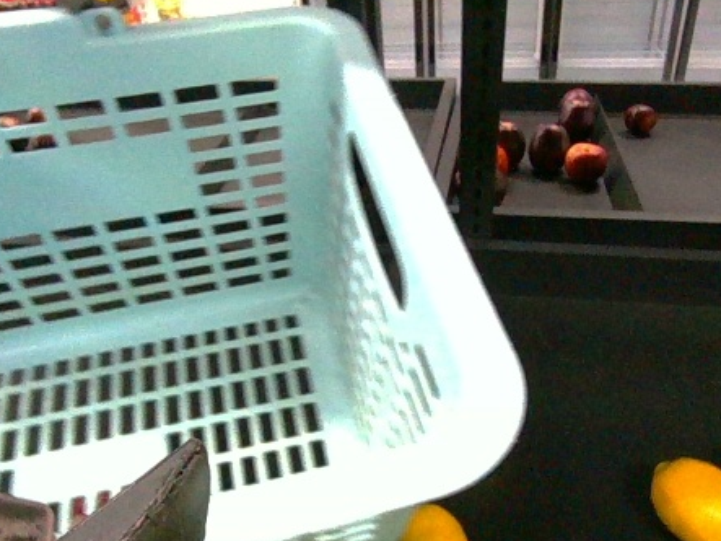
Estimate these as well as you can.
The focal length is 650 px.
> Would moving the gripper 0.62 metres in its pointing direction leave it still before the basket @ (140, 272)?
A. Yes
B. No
B.
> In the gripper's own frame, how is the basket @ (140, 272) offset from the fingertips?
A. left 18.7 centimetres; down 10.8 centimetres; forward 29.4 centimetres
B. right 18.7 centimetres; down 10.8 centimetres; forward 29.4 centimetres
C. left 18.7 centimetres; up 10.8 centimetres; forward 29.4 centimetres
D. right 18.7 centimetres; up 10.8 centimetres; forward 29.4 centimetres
A.
